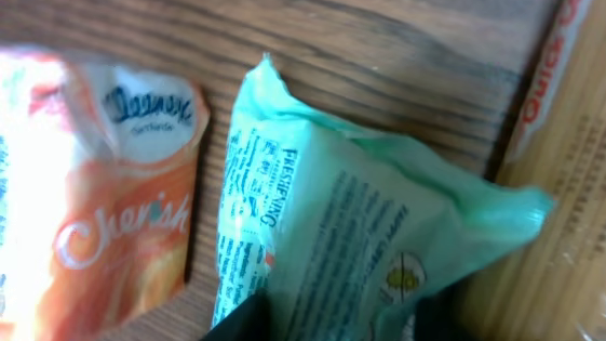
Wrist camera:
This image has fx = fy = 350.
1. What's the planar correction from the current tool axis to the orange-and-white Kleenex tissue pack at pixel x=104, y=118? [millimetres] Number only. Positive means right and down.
[-56, -52]
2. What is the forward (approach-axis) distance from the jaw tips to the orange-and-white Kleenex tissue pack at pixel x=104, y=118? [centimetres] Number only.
0.8
